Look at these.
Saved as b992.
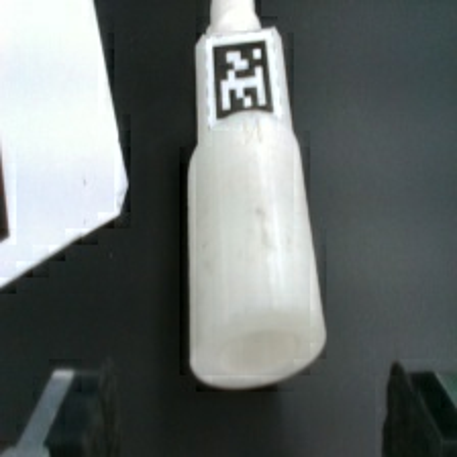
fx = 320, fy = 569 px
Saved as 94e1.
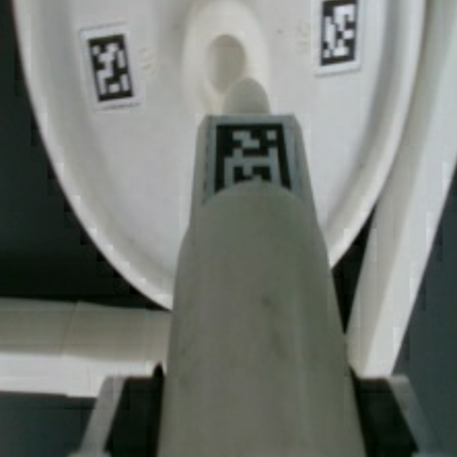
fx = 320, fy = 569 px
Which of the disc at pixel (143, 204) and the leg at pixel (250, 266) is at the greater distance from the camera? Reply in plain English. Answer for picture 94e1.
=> Farther: the disc
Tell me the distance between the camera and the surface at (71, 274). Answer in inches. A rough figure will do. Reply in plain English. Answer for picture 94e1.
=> Around 9 inches.
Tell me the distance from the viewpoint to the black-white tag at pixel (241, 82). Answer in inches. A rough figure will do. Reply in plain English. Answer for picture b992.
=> That's 4 inches.
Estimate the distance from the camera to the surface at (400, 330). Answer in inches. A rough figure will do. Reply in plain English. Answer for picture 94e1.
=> About 9 inches.
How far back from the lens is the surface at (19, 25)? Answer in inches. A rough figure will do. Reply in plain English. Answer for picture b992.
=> Depth: 6 inches.
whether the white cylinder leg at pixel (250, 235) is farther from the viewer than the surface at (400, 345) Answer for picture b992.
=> No
